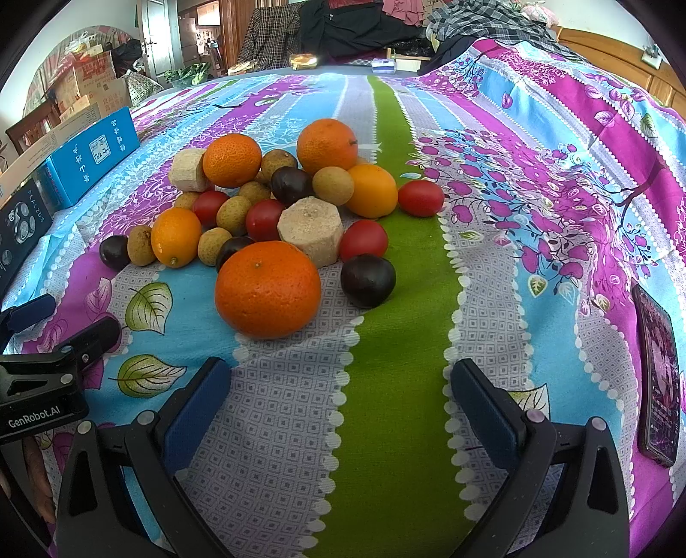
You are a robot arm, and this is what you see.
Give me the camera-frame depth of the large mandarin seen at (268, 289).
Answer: 9.7 centimeters
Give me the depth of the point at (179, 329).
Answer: 11.3 centimeters
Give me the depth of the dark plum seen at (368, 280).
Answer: 11.4 centimeters
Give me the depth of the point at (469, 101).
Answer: 46.8 centimeters
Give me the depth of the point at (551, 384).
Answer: 9.2 centimeters
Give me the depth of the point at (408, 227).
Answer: 16.3 centimeters
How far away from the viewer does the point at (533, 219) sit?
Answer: 16.7 centimeters
